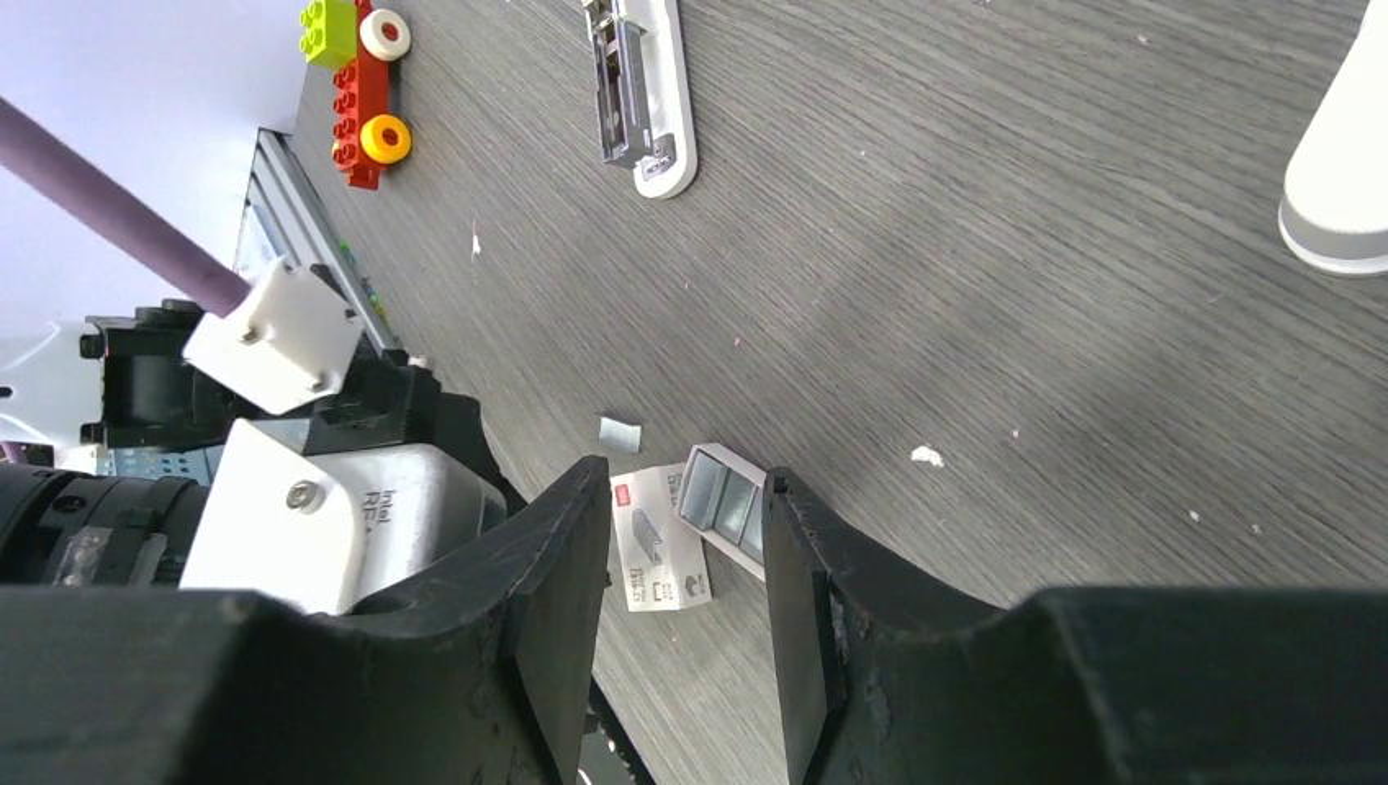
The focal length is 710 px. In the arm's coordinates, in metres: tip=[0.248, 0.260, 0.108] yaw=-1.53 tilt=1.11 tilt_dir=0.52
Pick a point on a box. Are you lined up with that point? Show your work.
Box: pixel (657, 543)
Spot straight below the gripper: (898, 457)
Error right in the picture ≈ -0.095 m
Error up in the picture ≈ -0.036 m
Picture right, in the arm's axes = (cos(yaw), sin(yaw)) = (cos(-1.53), sin(-1.53)) = (0.041, -0.999)
Picture up, in the arm's axes = (-sin(yaw), cos(yaw)) = (0.999, 0.041)
Move = error right · picture right + error up · picture up = -0.095 · (0.041, -0.999) + (-0.036) · (0.999, 0.041) = (-0.040, 0.093) m
Goal = tip + move = (0.248, 0.260) + (-0.040, 0.093) = (0.208, 0.353) m
Length of the move = √((-0.040)² + 0.093²) = 0.101 m
Lined up (within 0.02 m)? 0.101 ≥ 0.02, so no
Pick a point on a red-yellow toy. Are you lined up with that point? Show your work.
Red-yellow toy: pixel (354, 41)
Spot straight below the gripper: (898, 457)
Error right in the picture ≈ -0.338 m
Error up in the picture ≈ 0.243 m
Picture right, in the arm's axes = (cos(yaw), sin(yaw)) = (cos(-1.53), sin(-1.53)) = (0.041, -0.999)
Picture up, in the arm's axes = (-sin(yaw), cos(yaw)) = (0.999, 0.041)
Move = error right · picture right + error up · picture up = -0.338 · (0.041, -0.999) + 0.243 · (0.999, 0.041) = (0.229, 0.348) m
Goal = tip + move = (0.248, 0.260) + (0.229, 0.348) = (0.477, 0.608) m
Length of the move = √(0.229² + 0.348²) = 0.417 m
Lined up (within 0.02 m)? 0.417 ≥ 0.02, so no
